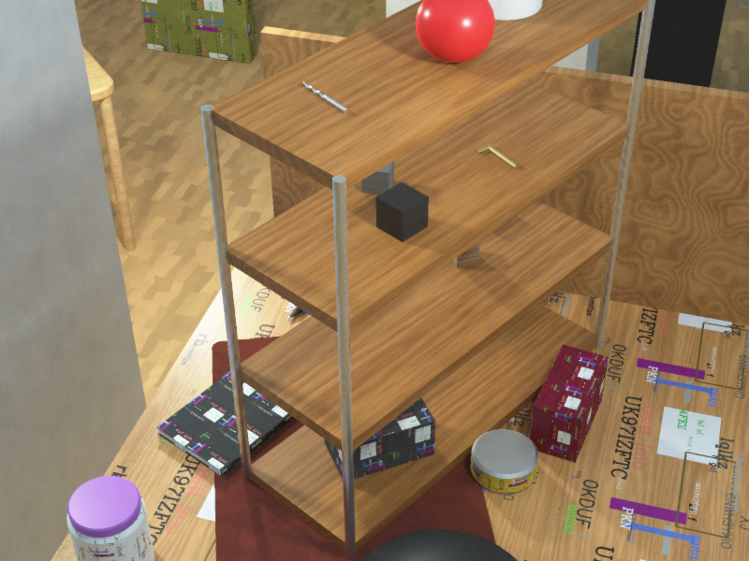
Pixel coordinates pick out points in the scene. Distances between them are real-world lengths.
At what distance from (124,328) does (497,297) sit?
880 mm

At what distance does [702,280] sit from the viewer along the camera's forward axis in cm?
189.1

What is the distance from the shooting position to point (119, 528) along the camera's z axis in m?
1.35

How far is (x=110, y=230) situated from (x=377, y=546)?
0.83 m

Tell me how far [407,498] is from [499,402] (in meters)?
0.21

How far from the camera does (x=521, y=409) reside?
163.9cm

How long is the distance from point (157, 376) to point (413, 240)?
1.41 meters

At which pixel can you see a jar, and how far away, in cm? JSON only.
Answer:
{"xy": [110, 522], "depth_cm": 135.2}

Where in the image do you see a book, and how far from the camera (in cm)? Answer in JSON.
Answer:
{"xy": [216, 424], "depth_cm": 160.6}

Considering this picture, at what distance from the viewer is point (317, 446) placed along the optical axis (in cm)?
156.8

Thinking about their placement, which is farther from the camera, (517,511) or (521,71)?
(517,511)

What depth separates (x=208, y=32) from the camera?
3647mm

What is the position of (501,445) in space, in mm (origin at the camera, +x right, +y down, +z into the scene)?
(162, 211, 1543)

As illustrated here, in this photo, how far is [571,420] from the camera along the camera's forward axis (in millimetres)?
1523

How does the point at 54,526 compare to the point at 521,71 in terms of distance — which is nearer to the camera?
the point at 521,71

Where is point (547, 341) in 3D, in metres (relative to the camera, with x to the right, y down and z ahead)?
(0.247, 0.088, 1.722)

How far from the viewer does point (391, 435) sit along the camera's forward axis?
1500 mm

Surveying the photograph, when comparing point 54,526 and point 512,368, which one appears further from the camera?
point 54,526

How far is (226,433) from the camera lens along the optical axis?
1594 mm
